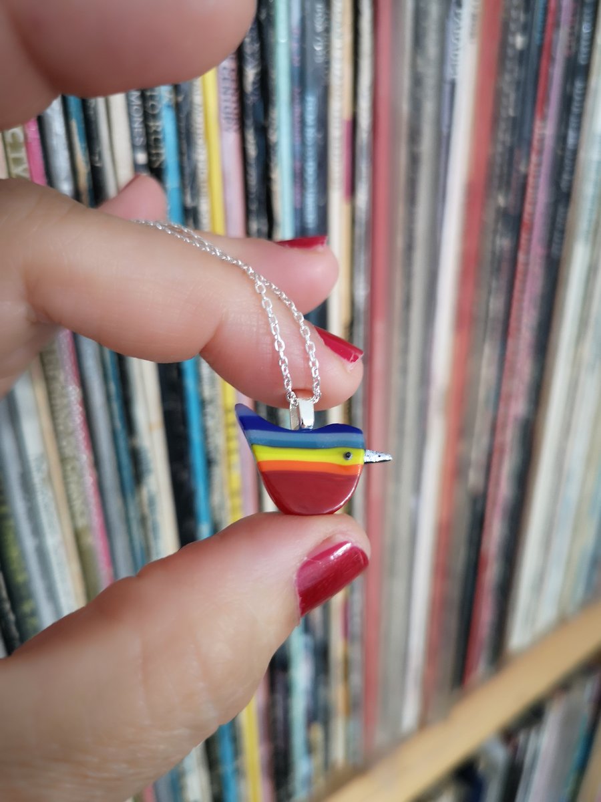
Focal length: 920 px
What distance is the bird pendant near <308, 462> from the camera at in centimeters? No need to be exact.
~14 centimetres
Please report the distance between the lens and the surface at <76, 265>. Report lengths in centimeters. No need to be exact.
~13 centimetres
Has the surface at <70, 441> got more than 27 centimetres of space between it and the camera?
No
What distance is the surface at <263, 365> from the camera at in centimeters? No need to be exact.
~14 centimetres
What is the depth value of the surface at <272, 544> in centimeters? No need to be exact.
~13 centimetres
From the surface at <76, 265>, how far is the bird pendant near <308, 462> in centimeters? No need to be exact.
~4 centimetres
